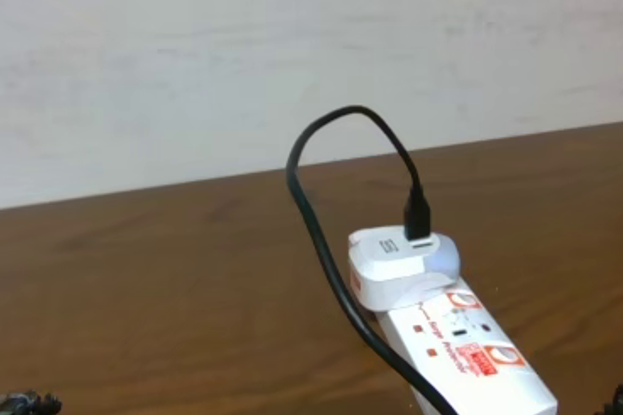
Estimate the white adapter @ [405, 270]'s real width, not how big it looks in the image. In m, please.
=> About 0.071 metres across.
Along the viewing direction, how far away is the white adapter @ [405, 270]? In m, please.
=> Its depth is about 0.338 metres.
